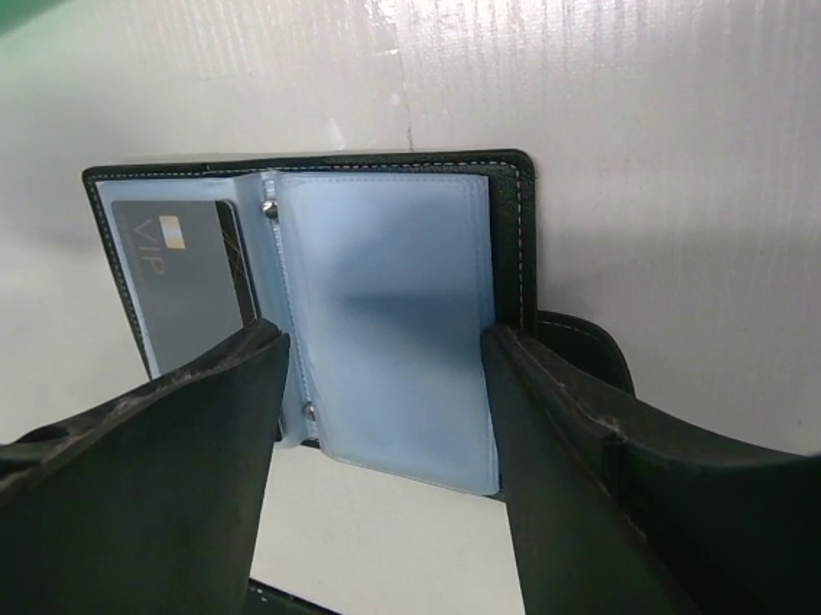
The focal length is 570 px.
Prompt: Sideways, where's the dark grey credit card at column 182, row 246 compared to the fingertips?
Response: 2.6 in to the left

Prompt: How far would the fingers have to move in a straight line to touch the wallet at column 385, row 260?
Response: 0.8 in

Prompt: After a 3.9 in push forward along its pointing axis, is the end effector still shy of the dark grey credit card at column 182, row 246? (yes/no)
Response: No

